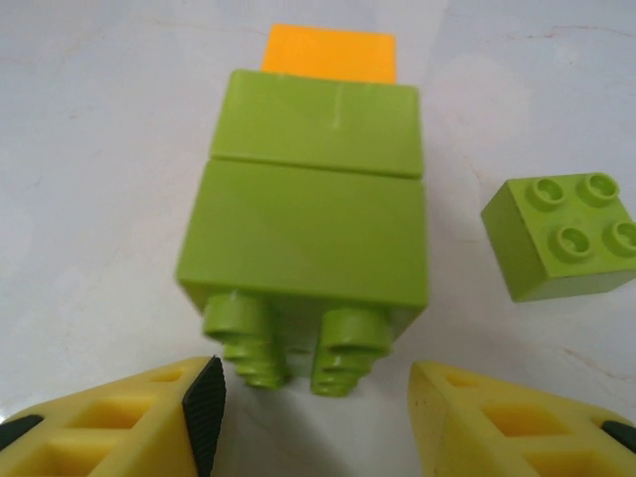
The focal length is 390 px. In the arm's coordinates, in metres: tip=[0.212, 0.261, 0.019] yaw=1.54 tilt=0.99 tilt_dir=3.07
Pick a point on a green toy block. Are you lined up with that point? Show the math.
Green toy block: at (313, 209)
Going straight down, the gripper lands at: (321, 378)
Gap right in the image ≈ -0.004 m
Gap up in the image ≈ 0.015 m
Image right, in the arm's axes = (cos(yaw), sin(yaw)) = (cos(1.54), sin(1.54)) = (0.031, 1.000)
Image up, in the arm's axes = (-sin(yaw), cos(yaw)) = (-1.000, 0.031)
Move = gap right × image right + gap up × image up = -0.004 × (0.031, 1.000) + 0.015 × (-1.000, 0.031) = (-0.015, -0.004) m
Target = tip + move = (0.212, 0.261) + (-0.015, -0.004) = (0.197, 0.257) m
Length of the move = √((-0.015)² + (-0.004)²) = 0.016 m
Lined up (within 0.02 m)? 0.016 < 0.02, so yes
